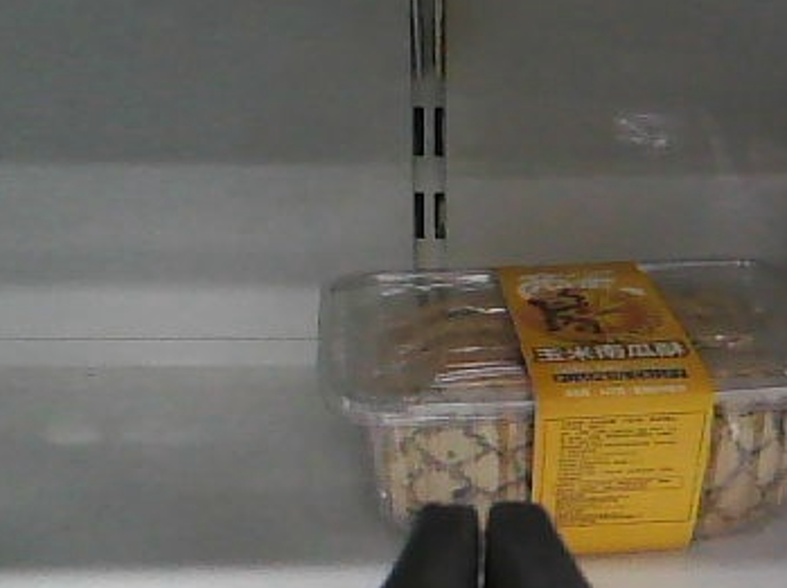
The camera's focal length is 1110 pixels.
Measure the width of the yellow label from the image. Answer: 7.2 cm
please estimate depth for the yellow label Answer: 44.2 cm
